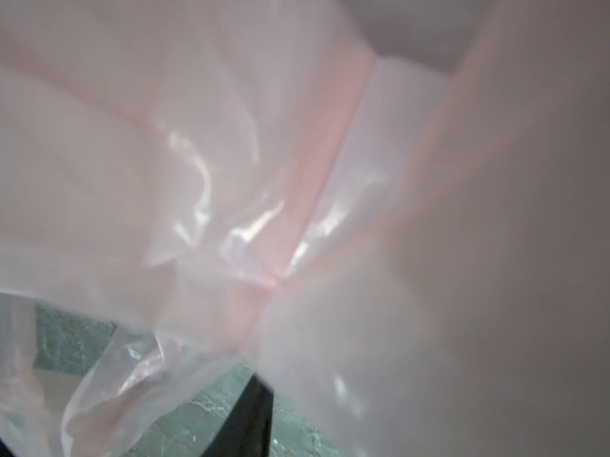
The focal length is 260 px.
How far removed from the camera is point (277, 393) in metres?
0.13

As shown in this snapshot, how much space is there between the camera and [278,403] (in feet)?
0.43

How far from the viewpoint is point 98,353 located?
0.16 metres

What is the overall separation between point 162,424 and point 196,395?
0.113ft

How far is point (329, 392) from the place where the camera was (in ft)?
0.41

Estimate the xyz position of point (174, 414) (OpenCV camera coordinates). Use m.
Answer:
(-0.076, 0.103, 0.153)

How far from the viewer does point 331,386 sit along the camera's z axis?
0.12 meters

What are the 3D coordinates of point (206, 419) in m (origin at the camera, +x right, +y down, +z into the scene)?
(-0.055, 0.102, 0.147)

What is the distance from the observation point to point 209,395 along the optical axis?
0.474 ft

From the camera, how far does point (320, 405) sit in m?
0.12

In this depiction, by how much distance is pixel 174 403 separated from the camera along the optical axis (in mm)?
150

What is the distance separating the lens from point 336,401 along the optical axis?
0.402ft

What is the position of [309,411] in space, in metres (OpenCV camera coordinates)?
(0.002, 0.085, 0.127)

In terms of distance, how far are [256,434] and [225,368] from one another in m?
0.08
